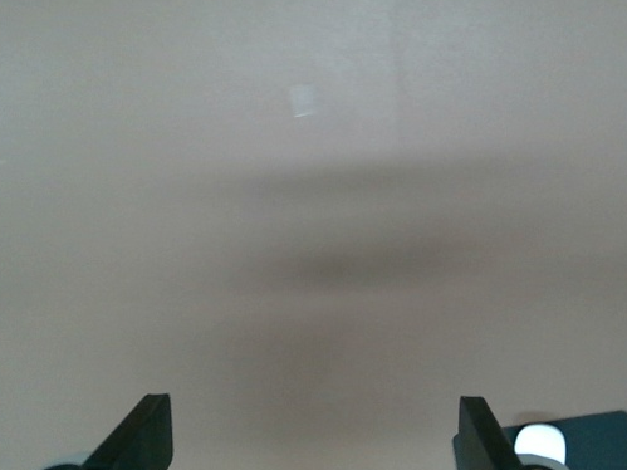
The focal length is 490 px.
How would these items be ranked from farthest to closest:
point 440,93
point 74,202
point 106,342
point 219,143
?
point 106,342
point 74,202
point 219,143
point 440,93

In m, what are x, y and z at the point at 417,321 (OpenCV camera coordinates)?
(0.116, 0.095, 0.536)

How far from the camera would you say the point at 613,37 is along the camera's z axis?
436 millimetres

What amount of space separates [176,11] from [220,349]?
361 millimetres

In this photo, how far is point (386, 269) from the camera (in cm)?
52.3

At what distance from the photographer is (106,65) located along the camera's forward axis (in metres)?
0.49

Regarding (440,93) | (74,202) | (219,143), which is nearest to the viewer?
(440,93)

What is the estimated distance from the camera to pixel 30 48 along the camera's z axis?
0.50 metres

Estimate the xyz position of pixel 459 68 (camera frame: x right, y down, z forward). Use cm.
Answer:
(14.1, -16.1, 45.9)

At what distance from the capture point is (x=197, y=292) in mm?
553

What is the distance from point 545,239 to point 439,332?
153mm

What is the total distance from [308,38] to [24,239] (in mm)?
380

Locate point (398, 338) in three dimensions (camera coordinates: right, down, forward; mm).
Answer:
(96, 116, 544)

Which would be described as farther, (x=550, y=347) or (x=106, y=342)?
(x=106, y=342)

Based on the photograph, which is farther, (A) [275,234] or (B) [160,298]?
(B) [160,298]

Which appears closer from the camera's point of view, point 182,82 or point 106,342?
point 182,82

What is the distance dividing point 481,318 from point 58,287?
476mm

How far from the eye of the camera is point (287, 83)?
1.576ft

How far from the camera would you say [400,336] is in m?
0.54

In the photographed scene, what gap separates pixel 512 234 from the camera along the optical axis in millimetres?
498

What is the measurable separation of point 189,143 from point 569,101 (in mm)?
384

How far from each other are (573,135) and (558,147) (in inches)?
0.73

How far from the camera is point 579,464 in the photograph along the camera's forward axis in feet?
1.83
